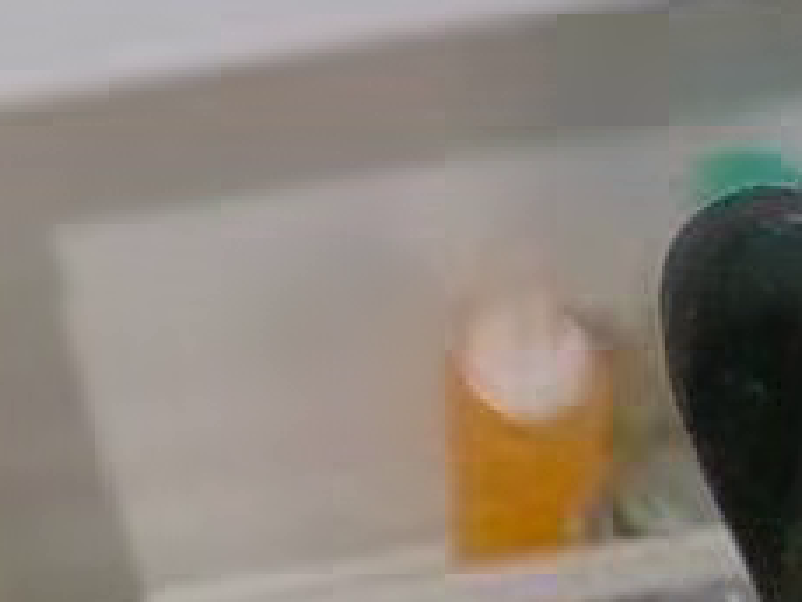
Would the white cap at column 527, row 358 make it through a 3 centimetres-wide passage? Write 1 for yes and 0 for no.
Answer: 0
